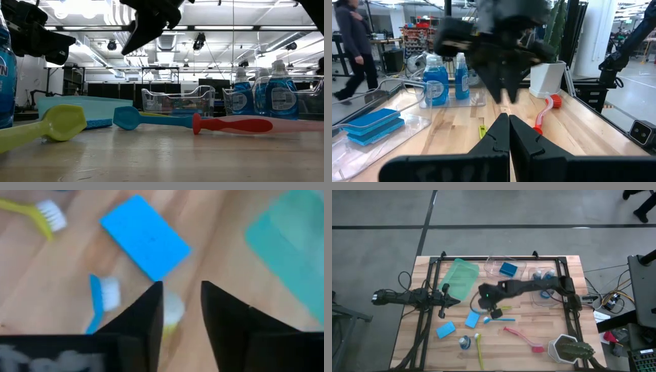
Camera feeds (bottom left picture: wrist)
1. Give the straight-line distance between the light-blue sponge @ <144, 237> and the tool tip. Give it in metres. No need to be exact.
0.16 metres.
